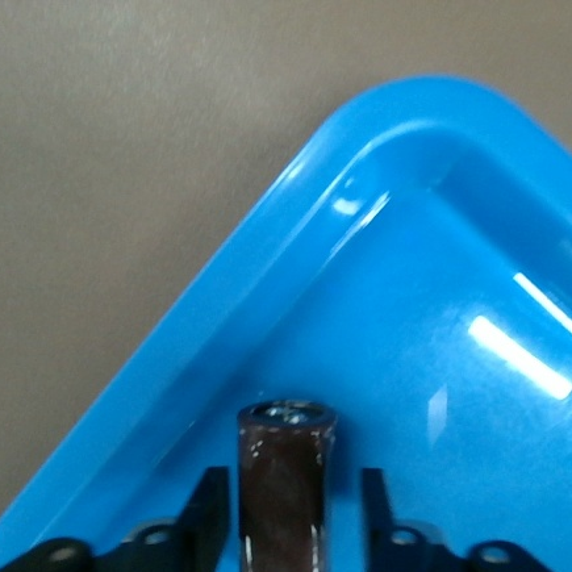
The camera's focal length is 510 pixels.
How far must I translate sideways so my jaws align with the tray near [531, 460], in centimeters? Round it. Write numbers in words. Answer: Right: eight centimetres.
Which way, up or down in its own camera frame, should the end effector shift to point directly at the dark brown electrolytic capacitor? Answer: Up.
